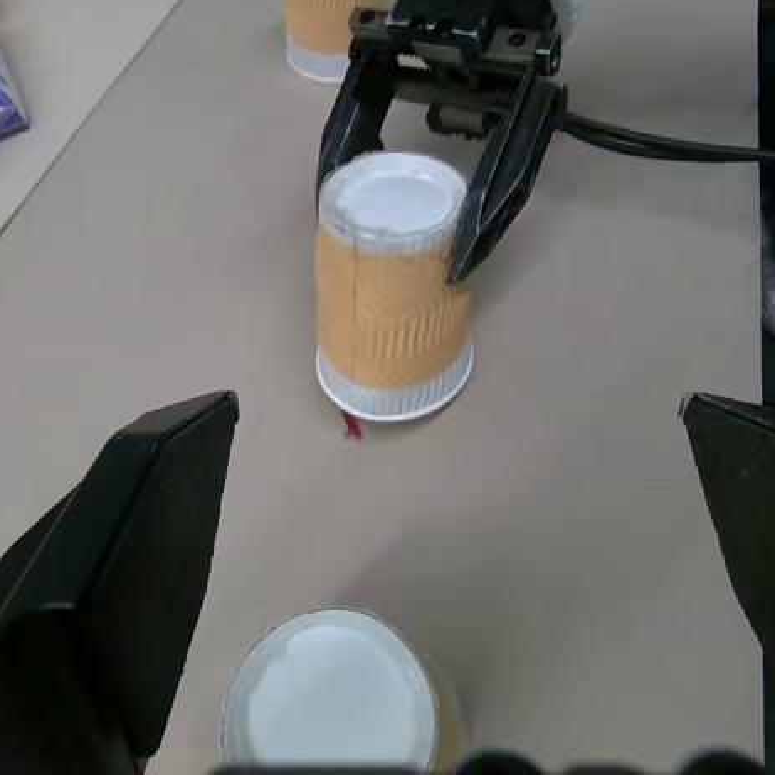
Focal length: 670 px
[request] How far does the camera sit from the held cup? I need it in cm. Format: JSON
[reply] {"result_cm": 23.7}
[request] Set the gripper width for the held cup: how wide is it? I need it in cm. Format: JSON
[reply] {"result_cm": 5.5}
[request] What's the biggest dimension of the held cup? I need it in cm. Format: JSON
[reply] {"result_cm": 10.5}
